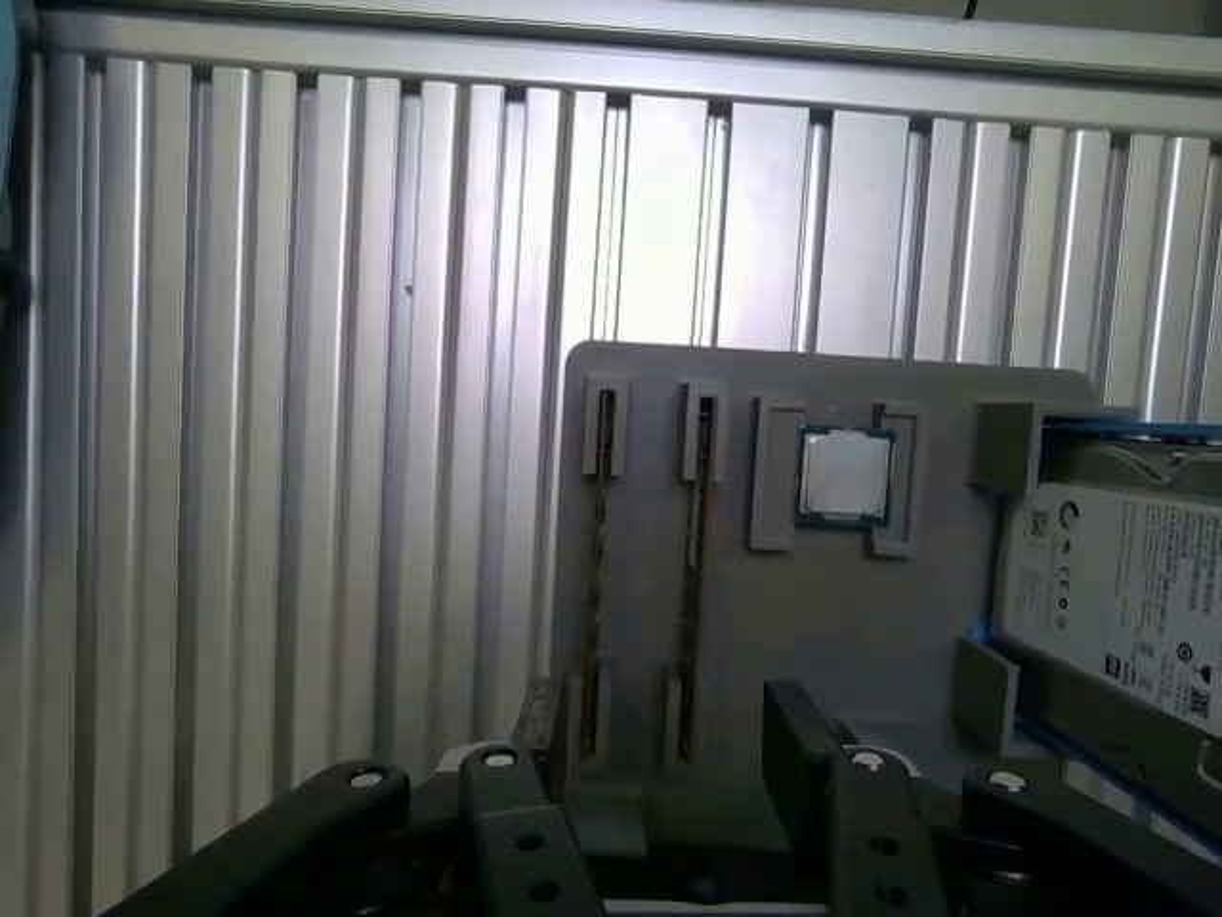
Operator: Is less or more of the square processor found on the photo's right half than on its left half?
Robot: more
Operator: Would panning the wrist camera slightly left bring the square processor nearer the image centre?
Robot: no
